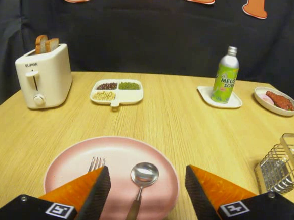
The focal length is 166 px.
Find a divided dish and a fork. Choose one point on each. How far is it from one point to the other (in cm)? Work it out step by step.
Divided dish: pixel (116, 92), depth ≈ 49.0 cm
Fork: pixel (96, 163), depth ≈ 26.1 cm
Difference in the image plane ≈ 15.4 cm
Depth difference = 49.0 − 26.1 = 22.9 cm
Total distance = √(difference in the image plane² + depth difference²) = √(15.4² + 22.9²) = 27.6 cm
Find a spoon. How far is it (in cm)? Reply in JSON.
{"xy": [137, 196], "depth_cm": 20.6}
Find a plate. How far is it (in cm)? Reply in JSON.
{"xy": [124, 150], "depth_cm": 29.4}
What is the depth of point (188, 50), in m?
0.731
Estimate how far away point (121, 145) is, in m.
0.299
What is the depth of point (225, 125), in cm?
38.6
